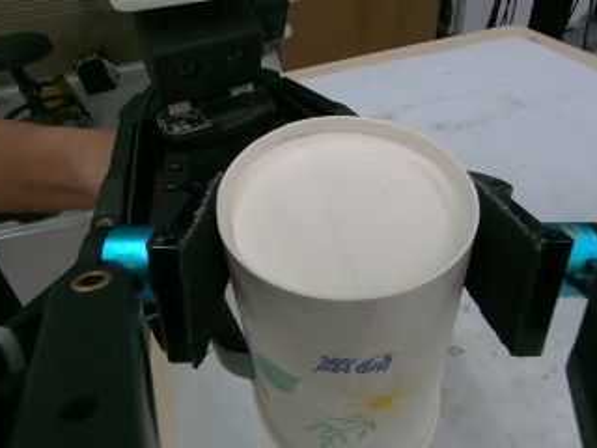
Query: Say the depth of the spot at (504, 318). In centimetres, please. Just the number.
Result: 8.0
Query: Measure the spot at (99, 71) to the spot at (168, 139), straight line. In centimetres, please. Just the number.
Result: 236.5
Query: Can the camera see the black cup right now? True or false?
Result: false
